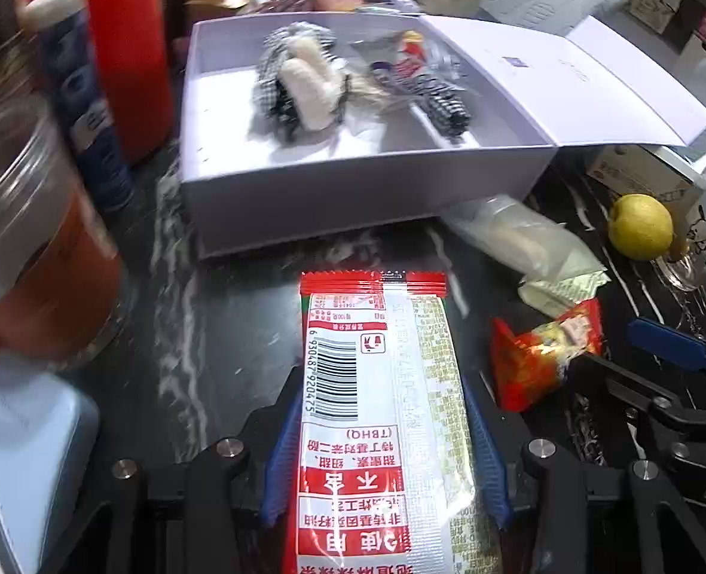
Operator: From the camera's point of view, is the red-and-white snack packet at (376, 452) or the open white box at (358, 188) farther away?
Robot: The open white box is deeper.
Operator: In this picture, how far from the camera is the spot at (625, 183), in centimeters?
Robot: 27.7 centimeters.
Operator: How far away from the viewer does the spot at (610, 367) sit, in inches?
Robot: The camera is 4.7 inches from the spot at (610, 367).
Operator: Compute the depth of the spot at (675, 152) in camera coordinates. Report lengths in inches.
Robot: Somewhere near 9.2 inches.
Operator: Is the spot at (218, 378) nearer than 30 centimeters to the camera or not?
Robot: Yes.
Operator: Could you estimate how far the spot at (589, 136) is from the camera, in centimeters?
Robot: Depth: 21.0 centimeters.
